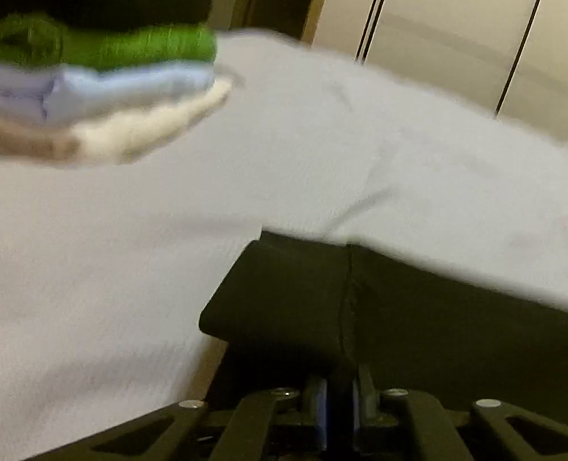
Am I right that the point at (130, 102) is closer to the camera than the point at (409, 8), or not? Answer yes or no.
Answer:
Yes.
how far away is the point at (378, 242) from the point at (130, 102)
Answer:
About 269 mm.
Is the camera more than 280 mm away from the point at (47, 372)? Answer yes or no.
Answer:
No.
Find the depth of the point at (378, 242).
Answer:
About 347 mm.
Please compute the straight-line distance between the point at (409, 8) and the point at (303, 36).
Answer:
About 667 mm.
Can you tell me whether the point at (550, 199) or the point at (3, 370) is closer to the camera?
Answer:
The point at (3, 370).
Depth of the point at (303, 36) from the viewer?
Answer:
About 2428 mm.
